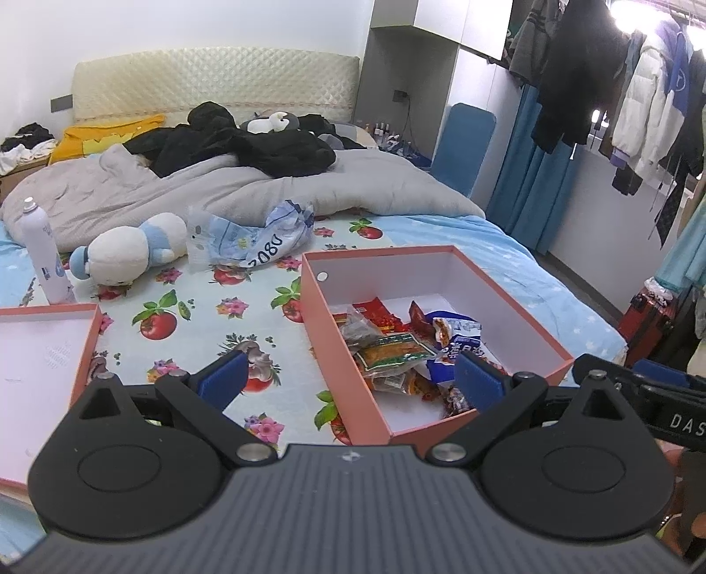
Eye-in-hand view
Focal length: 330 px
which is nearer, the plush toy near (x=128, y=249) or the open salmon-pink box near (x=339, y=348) The open salmon-pink box.
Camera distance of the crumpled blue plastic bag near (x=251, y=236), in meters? 0.71 meters.
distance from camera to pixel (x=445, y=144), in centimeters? 193 centimeters.
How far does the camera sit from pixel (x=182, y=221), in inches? 25 inches.
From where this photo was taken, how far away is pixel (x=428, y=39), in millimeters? 1695 millimeters.
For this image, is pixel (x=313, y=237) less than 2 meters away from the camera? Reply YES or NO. YES.
